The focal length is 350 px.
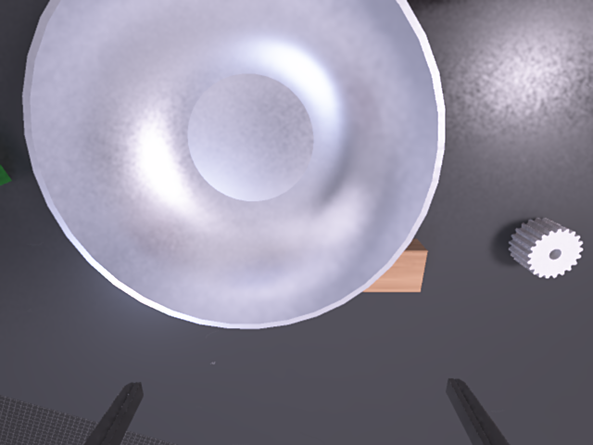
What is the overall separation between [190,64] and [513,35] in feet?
0.603

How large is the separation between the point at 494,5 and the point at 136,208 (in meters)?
0.231

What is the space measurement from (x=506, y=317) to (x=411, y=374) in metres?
0.086

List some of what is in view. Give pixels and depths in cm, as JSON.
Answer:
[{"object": "gear", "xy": [545, 247], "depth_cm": 22.8}, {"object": "bowl", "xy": [235, 147], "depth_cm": 21.4}, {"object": "block", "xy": [403, 272], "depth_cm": 23.1}]

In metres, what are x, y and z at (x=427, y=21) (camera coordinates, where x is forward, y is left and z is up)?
(0.197, -0.073, 0.112)

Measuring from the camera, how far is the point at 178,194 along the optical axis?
218 mm

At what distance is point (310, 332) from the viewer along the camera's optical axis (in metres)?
0.271

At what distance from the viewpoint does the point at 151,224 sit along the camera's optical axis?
208 millimetres

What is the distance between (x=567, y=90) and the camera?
213 mm

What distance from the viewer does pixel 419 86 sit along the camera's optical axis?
0.530ft

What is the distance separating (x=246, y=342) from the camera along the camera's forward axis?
27.2cm

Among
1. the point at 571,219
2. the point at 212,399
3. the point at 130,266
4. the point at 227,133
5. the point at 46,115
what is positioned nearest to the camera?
the point at 46,115

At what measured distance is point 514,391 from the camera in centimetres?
30.1

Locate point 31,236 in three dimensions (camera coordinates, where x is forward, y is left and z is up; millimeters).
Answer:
(235, 176, -10)

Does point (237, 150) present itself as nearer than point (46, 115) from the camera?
No

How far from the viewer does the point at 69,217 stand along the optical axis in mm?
171

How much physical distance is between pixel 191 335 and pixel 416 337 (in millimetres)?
175

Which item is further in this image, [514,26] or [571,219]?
[571,219]
